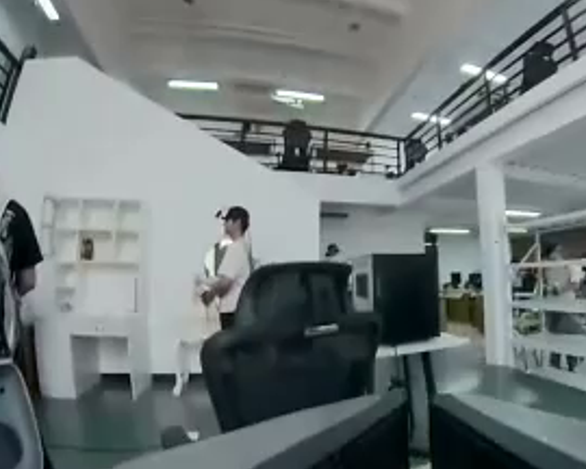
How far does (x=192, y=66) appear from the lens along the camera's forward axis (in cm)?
596.4

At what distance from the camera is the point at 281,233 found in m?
3.610

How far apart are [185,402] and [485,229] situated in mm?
3512

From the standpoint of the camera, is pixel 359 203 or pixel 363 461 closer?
pixel 363 461

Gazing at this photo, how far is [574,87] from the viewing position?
189.2 cm

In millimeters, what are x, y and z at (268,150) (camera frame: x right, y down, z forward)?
(-439, -1357, 5505)

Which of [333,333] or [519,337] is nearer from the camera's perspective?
[333,333]

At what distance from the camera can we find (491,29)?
3684mm

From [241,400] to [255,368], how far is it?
0.288 feet

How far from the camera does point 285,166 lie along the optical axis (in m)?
5.506

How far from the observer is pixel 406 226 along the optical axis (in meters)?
5.841

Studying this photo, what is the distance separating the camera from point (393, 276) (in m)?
1.603

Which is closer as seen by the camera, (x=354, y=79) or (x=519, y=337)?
(x=519, y=337)

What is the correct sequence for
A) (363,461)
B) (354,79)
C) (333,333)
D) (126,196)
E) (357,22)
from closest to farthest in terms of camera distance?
1. (363,461)
2. (333,333)
3. (126,196)
4. (357,22)
5. (354,79)

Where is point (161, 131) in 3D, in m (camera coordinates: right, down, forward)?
(-1.423, -1.058, 3.555)

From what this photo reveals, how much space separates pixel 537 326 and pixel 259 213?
334.1 centimetres

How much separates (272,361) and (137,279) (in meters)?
3.007

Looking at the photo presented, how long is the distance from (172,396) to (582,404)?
364.1 cm

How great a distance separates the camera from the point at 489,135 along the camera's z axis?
121.37 inches

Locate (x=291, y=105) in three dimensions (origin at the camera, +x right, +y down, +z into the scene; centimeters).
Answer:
(-11.1, -248.5, 631.3)

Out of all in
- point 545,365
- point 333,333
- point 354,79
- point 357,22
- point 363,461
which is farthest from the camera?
point 354,79

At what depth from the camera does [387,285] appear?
5.240 ft

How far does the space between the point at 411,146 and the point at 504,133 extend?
106.76 inches
